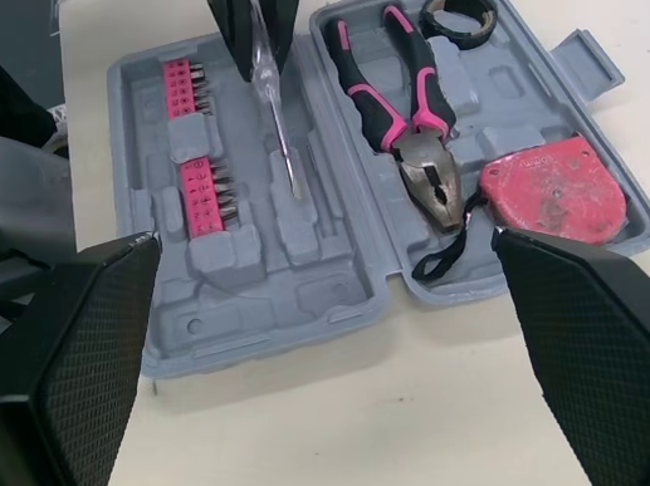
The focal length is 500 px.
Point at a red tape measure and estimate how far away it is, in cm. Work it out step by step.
Location: (553, 191)
Edge pixels: (497, 214), (616, 182)
Size in pixels = sqrt((616 - 497)**2 + (214 - 182)**2) = 123 px
Physical size ~ 5.7 cm
Depth = focal length * physical size / size in pixels = 500 * 5.7 / 123 = 23.2 cm
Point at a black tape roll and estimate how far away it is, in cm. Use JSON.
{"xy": [455, 16], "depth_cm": 31.0}
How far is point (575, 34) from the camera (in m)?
0.261
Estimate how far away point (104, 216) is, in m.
0.273
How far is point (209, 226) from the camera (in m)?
0.246
